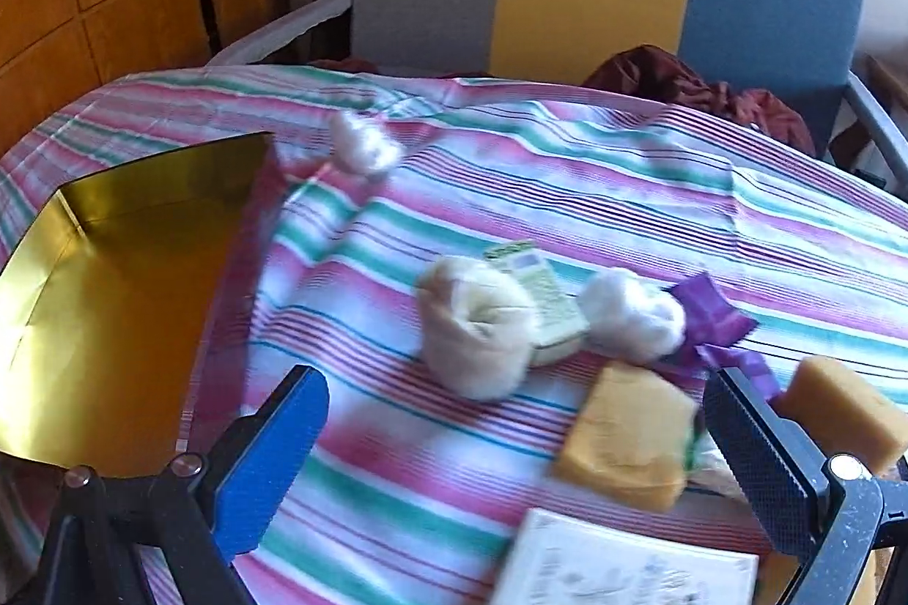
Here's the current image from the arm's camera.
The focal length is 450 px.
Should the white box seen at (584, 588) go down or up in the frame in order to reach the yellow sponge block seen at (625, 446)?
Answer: up
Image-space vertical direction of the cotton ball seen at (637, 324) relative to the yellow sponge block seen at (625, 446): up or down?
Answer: up
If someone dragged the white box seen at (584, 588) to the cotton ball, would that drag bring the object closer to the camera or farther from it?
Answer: farther
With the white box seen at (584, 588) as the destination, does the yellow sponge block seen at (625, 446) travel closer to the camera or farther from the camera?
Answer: closer
